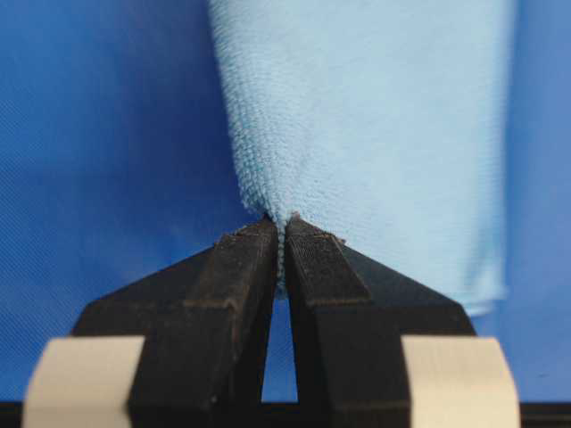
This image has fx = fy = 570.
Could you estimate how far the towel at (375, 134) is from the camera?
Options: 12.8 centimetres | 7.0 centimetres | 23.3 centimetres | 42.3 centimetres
23.3 centimetres
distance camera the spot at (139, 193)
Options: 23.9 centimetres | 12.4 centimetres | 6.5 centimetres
23.9 centimetres
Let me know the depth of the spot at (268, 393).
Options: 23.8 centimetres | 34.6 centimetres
23.8 centimetres
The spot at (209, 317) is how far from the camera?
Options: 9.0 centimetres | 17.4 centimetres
9.0 centimetres
